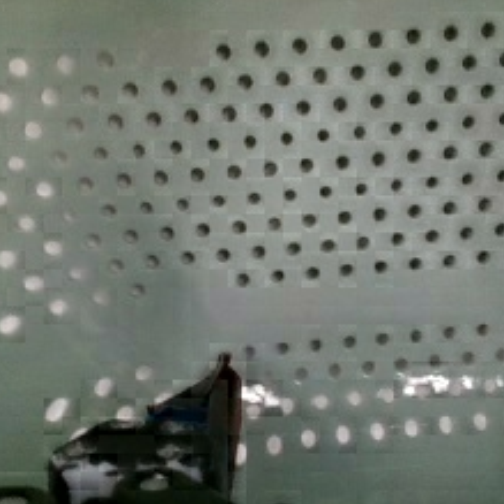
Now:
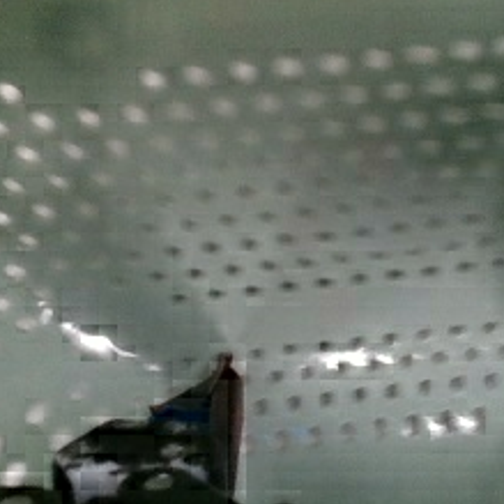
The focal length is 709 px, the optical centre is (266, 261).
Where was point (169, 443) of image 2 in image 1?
on the gripper
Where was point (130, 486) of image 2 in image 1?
on the gripper
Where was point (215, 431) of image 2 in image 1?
on the gripper
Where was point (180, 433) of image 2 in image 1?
on the gripper
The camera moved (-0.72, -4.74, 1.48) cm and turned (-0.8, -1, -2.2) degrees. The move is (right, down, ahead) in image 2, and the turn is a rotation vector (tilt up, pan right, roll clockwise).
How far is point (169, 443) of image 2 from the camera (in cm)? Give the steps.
Same point in image 1: it moves with the camera, so can't triangulate
Estimated depth ≈ 11.8 cm
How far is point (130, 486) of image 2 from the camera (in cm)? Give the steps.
Same point in image 1: it moves with the camera, so can't triangulate
Estimated depth ≈ 10.3 cm
